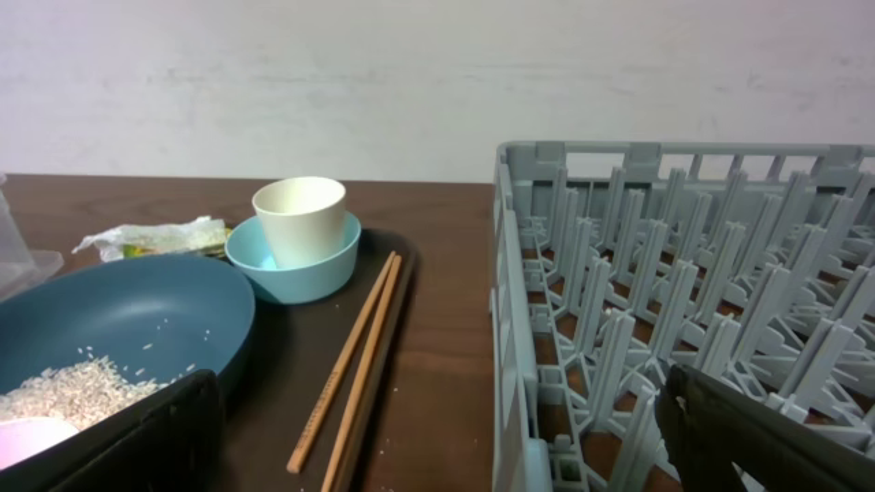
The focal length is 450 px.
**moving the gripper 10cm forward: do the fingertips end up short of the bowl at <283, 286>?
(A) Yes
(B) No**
(A) Yes

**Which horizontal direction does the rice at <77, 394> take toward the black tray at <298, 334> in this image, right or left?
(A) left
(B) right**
(B) right

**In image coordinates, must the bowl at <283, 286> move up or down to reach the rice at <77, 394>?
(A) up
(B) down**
(B) down

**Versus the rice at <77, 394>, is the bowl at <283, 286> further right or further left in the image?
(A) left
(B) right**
(B) right

